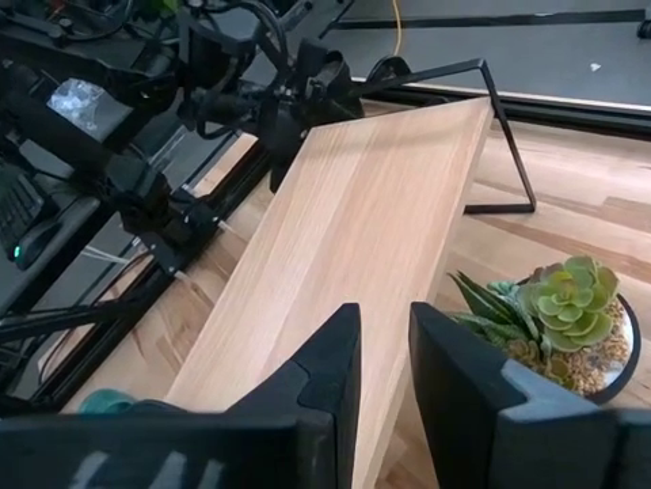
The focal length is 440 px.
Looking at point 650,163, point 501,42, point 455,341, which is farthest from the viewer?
point 501,42

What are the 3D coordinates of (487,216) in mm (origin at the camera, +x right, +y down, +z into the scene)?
(177, -30, 471)

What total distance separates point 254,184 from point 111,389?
39.2cm

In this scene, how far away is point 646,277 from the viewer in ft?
1.135

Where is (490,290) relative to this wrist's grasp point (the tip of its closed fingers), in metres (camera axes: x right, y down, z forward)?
(0.104, 0.014, 0.207)

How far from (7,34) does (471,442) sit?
606mm

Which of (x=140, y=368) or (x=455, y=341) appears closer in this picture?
(x=455, y=341)

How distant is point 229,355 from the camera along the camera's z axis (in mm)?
347

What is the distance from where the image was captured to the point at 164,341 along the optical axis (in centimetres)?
67.2

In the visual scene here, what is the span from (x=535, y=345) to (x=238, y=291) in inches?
9.41

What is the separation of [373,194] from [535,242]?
181 mm

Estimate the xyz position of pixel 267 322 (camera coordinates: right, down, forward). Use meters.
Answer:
(-0.044, 0.060, 0.343)

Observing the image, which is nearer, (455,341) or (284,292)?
(455,341)

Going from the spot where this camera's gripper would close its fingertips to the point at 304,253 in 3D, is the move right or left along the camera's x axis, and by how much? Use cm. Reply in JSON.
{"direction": "left", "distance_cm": 3.3}

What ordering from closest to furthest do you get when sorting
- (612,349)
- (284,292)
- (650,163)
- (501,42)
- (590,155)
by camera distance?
1. (612,349)
2. (284,292)
3. (650,163)
4. (590,155)
5. (501,42)

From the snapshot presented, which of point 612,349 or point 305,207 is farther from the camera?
point 305,207

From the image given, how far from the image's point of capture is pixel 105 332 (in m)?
0.750

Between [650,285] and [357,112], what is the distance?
49.4 centimetres

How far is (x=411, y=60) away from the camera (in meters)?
2.529

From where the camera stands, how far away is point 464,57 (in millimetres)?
2248

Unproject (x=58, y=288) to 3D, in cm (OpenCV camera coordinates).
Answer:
(-62.2, 10.3, 105.3)

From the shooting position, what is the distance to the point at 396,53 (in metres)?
2.652

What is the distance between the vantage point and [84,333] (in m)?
0.792

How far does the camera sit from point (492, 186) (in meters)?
0.490

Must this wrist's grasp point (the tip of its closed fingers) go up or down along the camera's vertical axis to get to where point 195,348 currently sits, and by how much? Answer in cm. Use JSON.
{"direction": "down", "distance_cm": 6.8}

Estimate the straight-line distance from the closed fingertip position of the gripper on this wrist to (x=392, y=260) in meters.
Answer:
0.203

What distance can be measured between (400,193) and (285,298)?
12.2cm
